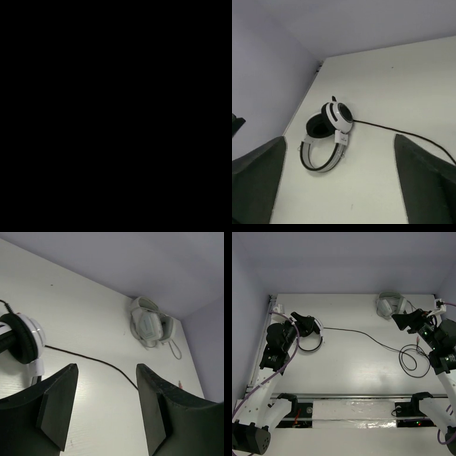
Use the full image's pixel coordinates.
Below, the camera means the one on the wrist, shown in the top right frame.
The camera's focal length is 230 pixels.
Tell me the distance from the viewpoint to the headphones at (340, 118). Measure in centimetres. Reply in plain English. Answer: From where the picture was taken, the headphones at (340, 118) is about 62.4cm away.
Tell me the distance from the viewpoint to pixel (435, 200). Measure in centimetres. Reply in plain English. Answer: From where the picture was taken, pixel (435, 200) is about 8.1cm away.
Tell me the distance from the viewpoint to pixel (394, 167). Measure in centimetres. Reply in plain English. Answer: From where the picture was taken, pixel (394, 167) is about 52.5cm away.
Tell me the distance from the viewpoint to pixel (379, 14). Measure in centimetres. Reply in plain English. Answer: From where the picture was taken, pixel (379, 14) is about 69.1cm away.
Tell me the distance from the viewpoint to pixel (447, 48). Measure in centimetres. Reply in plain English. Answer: From where the picture was taken, pixel (447, 48) is about 62.0cm away.
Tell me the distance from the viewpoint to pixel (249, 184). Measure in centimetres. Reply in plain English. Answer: From where the picture was taken, pixel (249, 184) is about 9.6cm away.
